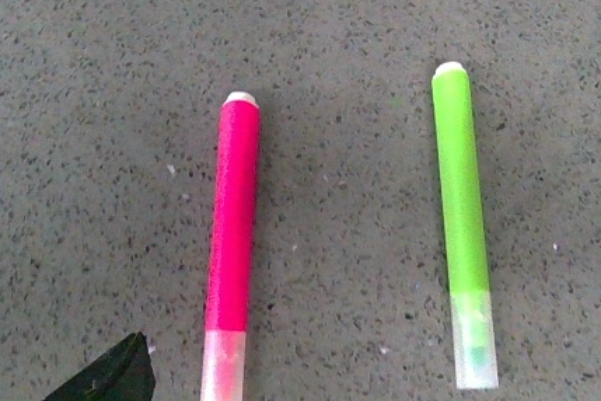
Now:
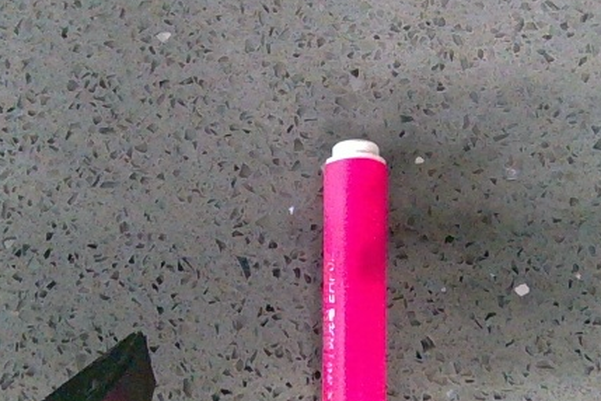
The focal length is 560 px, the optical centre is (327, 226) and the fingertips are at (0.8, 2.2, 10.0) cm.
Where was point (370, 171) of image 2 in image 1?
[246, 108]
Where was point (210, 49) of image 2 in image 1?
[159, 45]
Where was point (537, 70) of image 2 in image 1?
[358, 60]
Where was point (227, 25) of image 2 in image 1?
[170, 32]
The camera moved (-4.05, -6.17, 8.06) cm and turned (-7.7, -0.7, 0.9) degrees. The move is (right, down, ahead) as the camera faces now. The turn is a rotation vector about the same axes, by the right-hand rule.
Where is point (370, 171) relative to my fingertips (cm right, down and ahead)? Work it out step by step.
Match in image 1: (246, 108)
Lens distortion: small
With the camera's turn undone = (246, 108) rotated by (7.7, 0.7, -0.9) degrees = (247, 28)
Disparity in y = 28 - 171 = -143 px
Pixels from centre = 28 - 226 = -198 px
Depth = (focal length * move down - pixels from centre * move ahead) / disparity = (560 * (-6.17) - (-198) * 8.06) / (-143) = (-3455.2 - (-1595.88)) / (-143) = -1859.32 / (-143) = 13.0 cm
Right of the camera = (x - centre x) * depth / focal length = (370 - 327) * 13.0 / 560 = 1.0 cm
Down from the camera = (y - centre y) * depth / focal length = (171 - 226) * 13.0 / 560 = -1.3 cm
From the fingertips = (right, down, depth) - fingertips = (1.0, -1.3, 13.0) - (0.8, 2.2, 10.0) = (0.2, -3.5, 3.0) cm
Would closing now pinch that exact spot? no
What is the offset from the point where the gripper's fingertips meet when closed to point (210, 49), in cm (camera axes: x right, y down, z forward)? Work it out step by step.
Match in image 1: (159, 45)
Lens distortion: small
With the camera's turn undone = (159, 45) rotated by (7.7, 0.7, -0.9) degrees = (154, -39)
Disparity in y = -39 - 49 = -88 px
Pixels from centre = -39 - 226 = -265 px
Depth = (focal length * move down - pixels from centre * move ahead) / disparity = (560 * (-6.17) - (-265) * 8.06) / (-88) = (-3455.2 - (-2135.9)) / (-88) = -1319.3 / (-88) = 15.0 cm
Right of the camera = (x - centre x) * depth / focal length = (210 - 327) * 15.0 / 560 = -3.1 cm
Down from the camera = (y - centre y) * depth / focal length = (49 - 226) * 15.0 / 560 = -4.7 cm
From the fingertips = (right, down, depth) - fingertips = (-3.1, -4.7, 15.0) - (0.8, 2.2, 10.0) = (-3.9, -6.9, 5.0) cm
Would closing now pinch that exact spot? no
